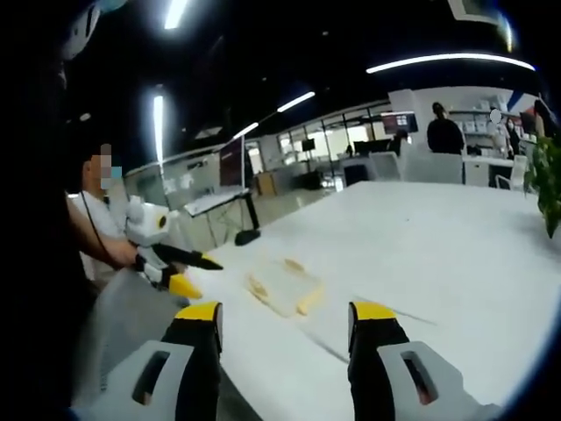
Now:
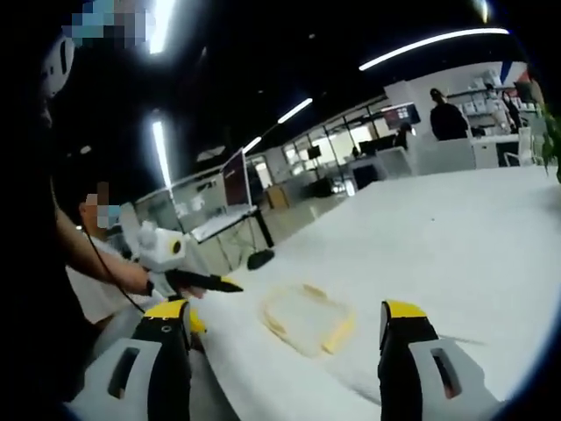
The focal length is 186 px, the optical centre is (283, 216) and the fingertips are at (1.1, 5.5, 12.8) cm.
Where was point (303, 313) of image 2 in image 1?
[283, 282]
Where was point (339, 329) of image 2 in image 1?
[312, 296]
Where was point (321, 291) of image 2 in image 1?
[300, 265]
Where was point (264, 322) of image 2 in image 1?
[247, 287]
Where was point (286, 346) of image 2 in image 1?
[265, 307]
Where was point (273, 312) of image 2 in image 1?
[257, 278]
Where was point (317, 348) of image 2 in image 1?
[293, 310]
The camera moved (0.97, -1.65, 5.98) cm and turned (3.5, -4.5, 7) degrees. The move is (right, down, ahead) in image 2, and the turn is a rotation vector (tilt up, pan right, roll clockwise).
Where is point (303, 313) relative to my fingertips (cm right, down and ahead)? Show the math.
Same point in image 1: (283, 282)
Lens distortion: too large to triangulate
Depth: about 30.1 cm
Right of the camera: about 3.6 cm
Down from the camera: about 17.5 cm
Offset = (right, down, depth) - fingertips = (3.6, 17.5, 30.1) - (1.1, 5.5, 12.8) = (2.5, 12.0, 17.3) cm
If I closed now, would that point be between the fingertips? no
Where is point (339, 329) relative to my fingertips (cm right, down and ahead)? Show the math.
Same point in image 1: (312, 296)
Lens distortion: too large to triangulate
Depth: about 23.5 cm
Right of the camera: about 8.4 cm
Down from the camera: about 17.1 cm
Offset = (right, down, depth) - fingertips = (8.4, 17.1, 23.5) - (1.1, 5.5, 12.8) = (7.3, 11.6, 10.7) cm
If I closed now, would that point be between the fingertips? no
